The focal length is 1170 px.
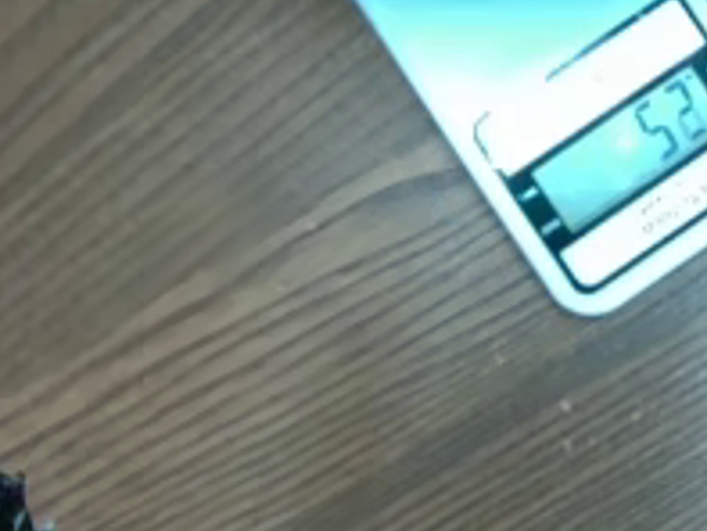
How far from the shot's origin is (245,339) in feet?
1.131

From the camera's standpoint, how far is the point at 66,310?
0.357 m

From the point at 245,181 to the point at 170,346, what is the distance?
5.0 cm

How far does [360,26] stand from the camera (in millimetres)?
340

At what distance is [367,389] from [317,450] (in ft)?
0.070

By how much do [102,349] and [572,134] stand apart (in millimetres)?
146

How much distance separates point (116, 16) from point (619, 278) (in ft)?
0.544

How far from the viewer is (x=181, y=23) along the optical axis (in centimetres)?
35.2

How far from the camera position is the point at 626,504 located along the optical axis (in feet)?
1.050

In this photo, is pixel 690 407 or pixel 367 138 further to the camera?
pixel 367 138

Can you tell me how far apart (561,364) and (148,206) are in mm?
126

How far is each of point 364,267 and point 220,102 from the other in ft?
0.209

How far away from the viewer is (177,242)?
35.0cm

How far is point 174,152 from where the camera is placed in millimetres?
351

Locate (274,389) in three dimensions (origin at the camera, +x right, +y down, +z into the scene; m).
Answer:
(-0.020, 0.034, 0.343)

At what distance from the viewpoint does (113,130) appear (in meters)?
0.355

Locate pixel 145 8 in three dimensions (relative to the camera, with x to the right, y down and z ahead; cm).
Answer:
(-5.9, -7.5, 35.4)

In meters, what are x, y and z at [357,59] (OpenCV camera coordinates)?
(0.001, -0.060, 0.340)

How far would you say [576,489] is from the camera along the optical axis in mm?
323

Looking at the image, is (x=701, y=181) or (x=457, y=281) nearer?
(x=701, y=181)
